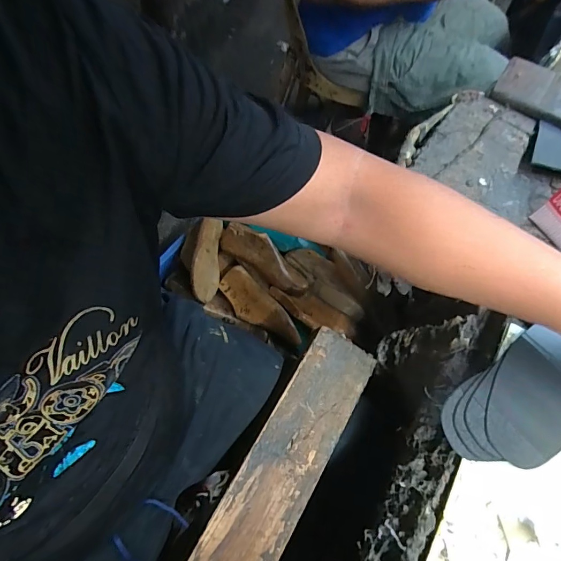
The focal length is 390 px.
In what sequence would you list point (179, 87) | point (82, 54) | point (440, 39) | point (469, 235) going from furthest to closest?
point (440, 39), point (469, 235), point (179, 87), point (82, 54)

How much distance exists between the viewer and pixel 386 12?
823mm

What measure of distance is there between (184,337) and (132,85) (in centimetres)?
37.5

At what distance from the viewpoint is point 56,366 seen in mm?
276

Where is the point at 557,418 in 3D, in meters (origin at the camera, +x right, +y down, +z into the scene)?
(0.243, 0.121, 0.343)

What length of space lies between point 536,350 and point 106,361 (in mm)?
381

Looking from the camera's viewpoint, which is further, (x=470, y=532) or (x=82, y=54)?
(x=470, y=532)

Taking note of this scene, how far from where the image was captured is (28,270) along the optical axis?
220mm

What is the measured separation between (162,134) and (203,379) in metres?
0.356

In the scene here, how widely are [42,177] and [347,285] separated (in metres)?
0.722

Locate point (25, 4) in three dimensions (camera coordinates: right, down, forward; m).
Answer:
(-0.114, -0.124, 0.175)

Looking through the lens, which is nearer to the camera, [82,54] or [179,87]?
[82,54]

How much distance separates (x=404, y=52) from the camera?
2.737ft

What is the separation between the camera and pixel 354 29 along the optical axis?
2.845 ft

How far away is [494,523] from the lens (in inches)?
12.31

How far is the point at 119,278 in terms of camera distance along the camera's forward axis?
25.4 centimetres

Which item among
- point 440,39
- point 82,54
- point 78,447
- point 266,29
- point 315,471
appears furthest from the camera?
point 266,29

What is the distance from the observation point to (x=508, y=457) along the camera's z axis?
1.088ft

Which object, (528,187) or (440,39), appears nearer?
(528,187)

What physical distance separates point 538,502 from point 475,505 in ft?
0.162

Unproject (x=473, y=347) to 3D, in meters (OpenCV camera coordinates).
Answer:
(0.208, 0.073, 0.421)

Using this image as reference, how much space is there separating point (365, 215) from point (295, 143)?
3.35 inches

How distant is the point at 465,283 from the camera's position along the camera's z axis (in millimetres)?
308
